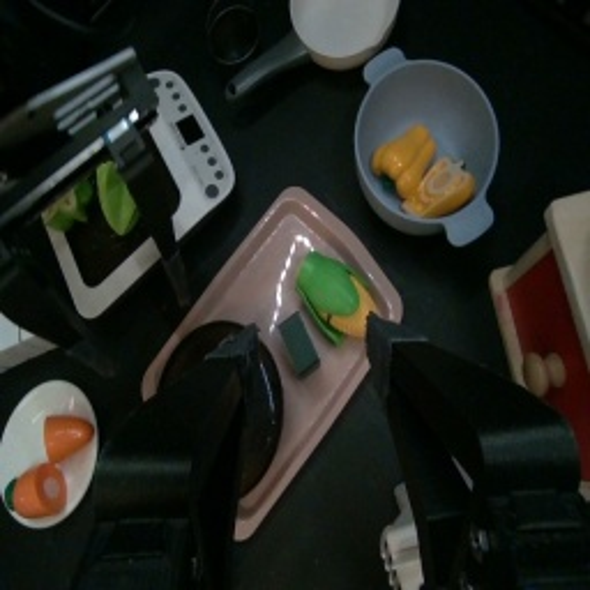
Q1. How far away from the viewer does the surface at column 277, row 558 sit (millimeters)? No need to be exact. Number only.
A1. 309

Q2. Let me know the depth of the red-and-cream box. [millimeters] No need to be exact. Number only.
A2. 255

